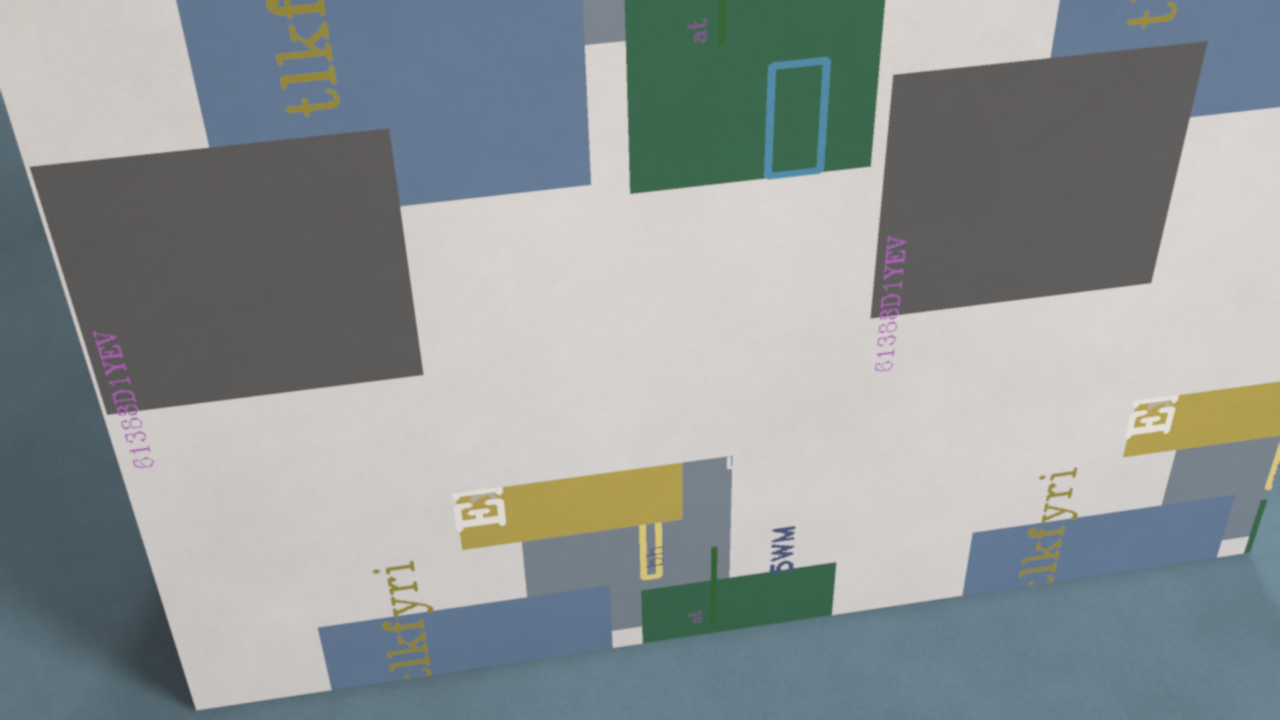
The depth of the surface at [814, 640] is 30.2 cm.
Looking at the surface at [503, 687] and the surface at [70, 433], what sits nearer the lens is the surface at [503, 687].
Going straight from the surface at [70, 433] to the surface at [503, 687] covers 12.7 cm.
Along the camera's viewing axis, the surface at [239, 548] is 26.7 cm out.
